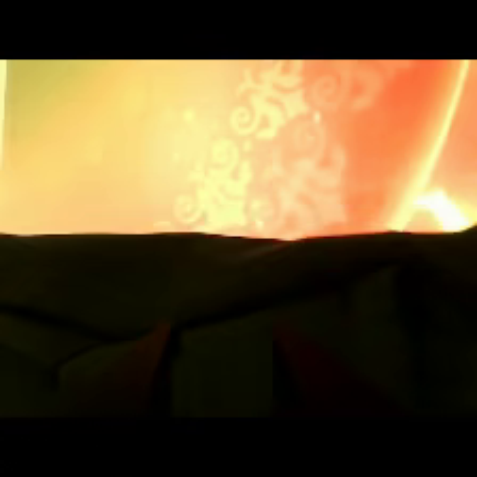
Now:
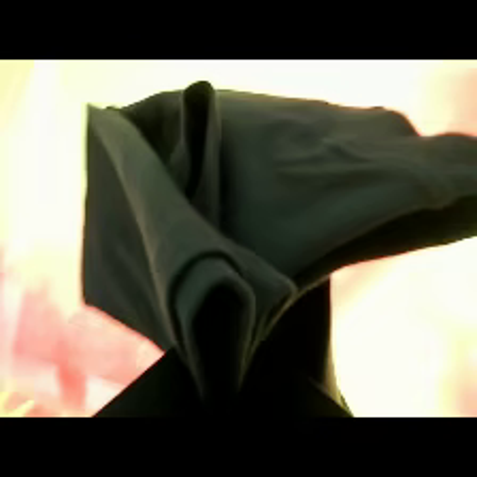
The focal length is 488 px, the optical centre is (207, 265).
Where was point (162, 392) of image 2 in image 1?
on the gripper
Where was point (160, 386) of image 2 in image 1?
on the gripper
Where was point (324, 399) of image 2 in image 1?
on the gripper
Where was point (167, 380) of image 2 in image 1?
on the gripper
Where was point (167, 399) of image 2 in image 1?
on the gripper
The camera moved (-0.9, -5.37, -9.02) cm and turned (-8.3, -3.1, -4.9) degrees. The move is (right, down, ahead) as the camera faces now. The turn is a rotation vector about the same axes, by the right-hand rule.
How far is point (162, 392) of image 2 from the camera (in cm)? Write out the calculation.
Match in image 1: it moves with the camera, so can't triangulate
Depth ≈ 11.0 cm
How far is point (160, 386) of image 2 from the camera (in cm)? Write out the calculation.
Match in image 1: it moves with the camera, so can't triangulate
Depth ≈ 11.3 cm
